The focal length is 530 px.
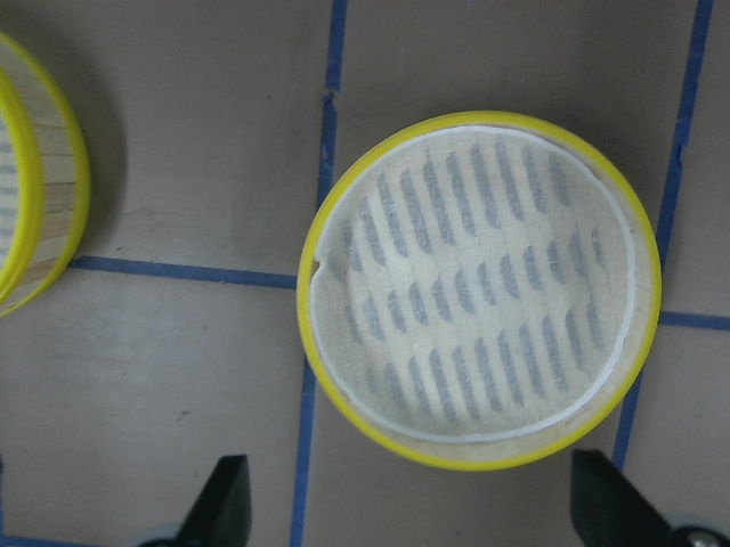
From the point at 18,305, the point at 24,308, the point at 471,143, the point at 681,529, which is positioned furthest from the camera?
the point at 24,308

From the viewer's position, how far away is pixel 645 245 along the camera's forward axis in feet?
1.030

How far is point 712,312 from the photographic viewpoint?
37.9 cm

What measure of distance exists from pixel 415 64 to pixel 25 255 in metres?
0.275

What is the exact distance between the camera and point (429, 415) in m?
0.380

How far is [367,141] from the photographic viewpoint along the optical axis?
1.211 feet

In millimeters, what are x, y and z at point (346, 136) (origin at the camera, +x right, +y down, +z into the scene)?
(-15, -95, 368)

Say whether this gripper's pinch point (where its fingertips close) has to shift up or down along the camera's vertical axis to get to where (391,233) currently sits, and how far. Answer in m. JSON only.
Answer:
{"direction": "up", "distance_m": 0.085}

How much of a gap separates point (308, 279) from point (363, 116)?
0.119m

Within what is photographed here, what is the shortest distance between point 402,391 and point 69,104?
0.308m

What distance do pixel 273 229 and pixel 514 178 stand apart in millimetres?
171

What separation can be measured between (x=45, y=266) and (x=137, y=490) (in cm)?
19.6

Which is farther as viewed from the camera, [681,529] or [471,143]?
[471,143]

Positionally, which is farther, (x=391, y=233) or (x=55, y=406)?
(x=55, y=406)

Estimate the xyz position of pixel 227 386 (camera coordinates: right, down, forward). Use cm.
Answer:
(-10.7, 8.6, 40.4)

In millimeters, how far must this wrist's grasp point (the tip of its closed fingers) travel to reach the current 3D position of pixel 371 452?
264

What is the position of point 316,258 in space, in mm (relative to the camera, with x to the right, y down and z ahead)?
(-33, -10, 346)

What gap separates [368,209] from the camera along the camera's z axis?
0.355 meters

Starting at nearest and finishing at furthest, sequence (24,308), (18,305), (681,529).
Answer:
1. (681,529)
2. (18,305)
3. (24,308)

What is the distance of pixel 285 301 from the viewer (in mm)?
392

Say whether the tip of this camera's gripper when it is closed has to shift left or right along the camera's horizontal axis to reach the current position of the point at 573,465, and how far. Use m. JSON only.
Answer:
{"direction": "right", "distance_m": 0.045}

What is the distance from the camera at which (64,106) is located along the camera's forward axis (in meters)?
0.362

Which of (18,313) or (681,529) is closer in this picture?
(681,529)

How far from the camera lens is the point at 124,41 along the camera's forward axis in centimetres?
36.0

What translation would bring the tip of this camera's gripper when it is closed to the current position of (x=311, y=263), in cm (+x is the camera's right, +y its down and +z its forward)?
(-4.8, -6.4, 18.3)

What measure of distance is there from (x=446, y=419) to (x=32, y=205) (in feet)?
0.985

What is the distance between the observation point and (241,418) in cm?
40.9
